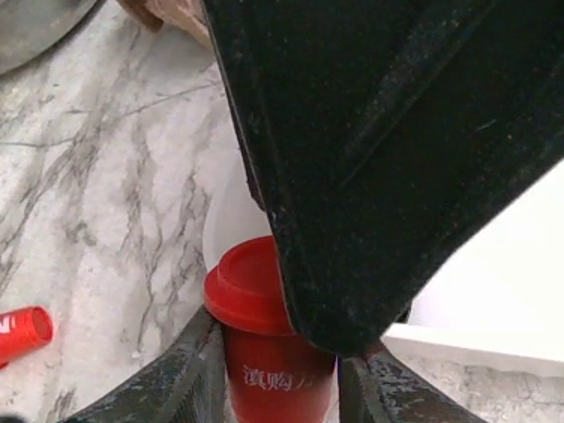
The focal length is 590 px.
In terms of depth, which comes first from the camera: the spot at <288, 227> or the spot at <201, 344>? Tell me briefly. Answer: Going with the spot at <288, 227>.
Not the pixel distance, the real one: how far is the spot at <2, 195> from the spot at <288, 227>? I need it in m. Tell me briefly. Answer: approx 0.435 metres
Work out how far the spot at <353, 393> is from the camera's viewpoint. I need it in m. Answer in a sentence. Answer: It's 0.113 metres away.
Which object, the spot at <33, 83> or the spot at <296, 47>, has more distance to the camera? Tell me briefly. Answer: Looks like the spot at <33, 83>.
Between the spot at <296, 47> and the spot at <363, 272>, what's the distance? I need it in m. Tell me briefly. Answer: About 0.038 metres apart.
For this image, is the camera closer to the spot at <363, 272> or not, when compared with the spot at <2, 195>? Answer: yes
